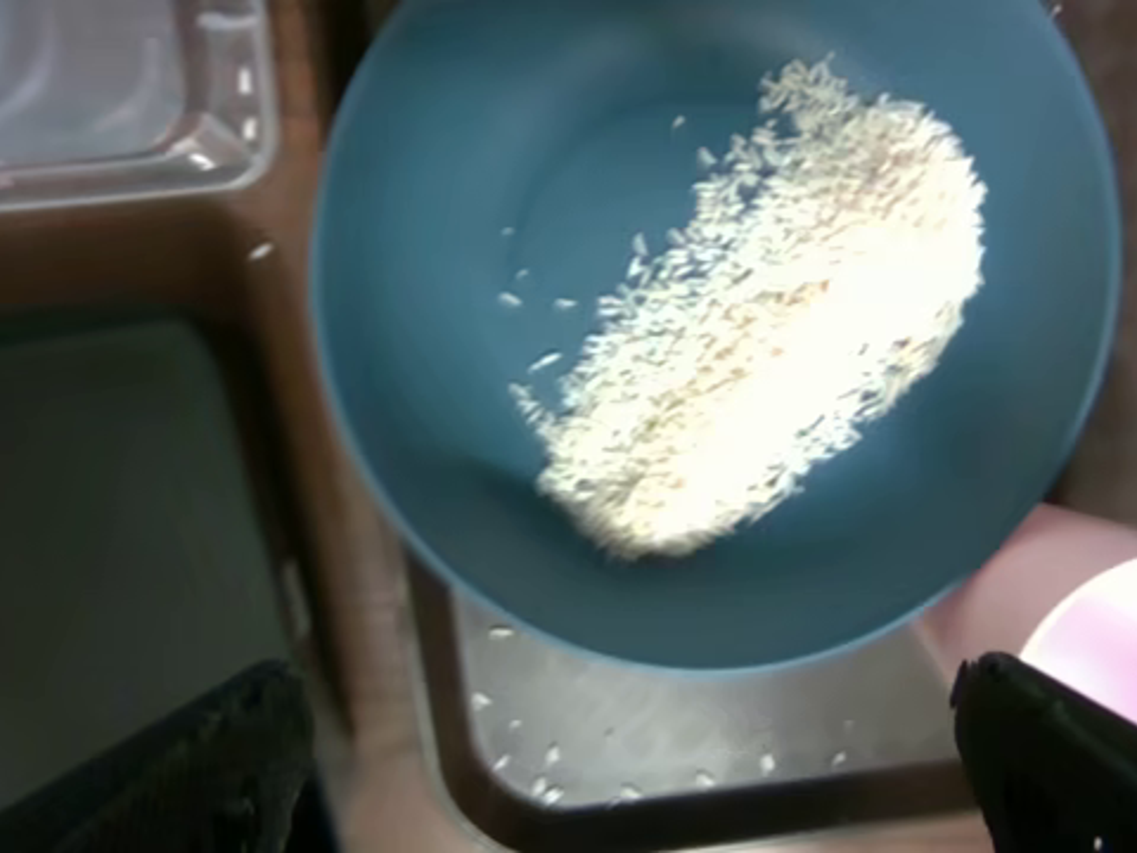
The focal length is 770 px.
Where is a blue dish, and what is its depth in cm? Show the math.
Pixel: (517, 95)
Edge pixels: (318, 335), (1109, 335)
Apparent size = 1109 - 318 = 791 px
Physical size ≈ 20.1 cm
Depth = focal length * physical size / apparent size = 770 * 20.1 / 791 = 19.6 cm
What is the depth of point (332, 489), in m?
0.24
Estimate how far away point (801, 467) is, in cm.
24.4
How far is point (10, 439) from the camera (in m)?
0.23
